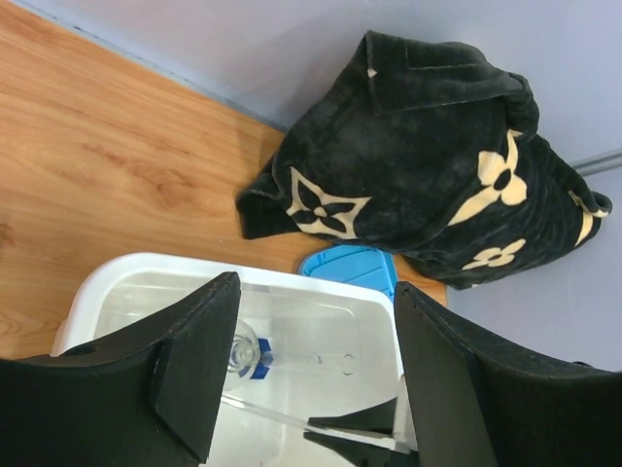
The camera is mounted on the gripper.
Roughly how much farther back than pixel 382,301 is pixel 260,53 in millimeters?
69 mm
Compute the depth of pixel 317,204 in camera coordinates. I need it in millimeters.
551 mm
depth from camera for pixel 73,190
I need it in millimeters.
392 mm
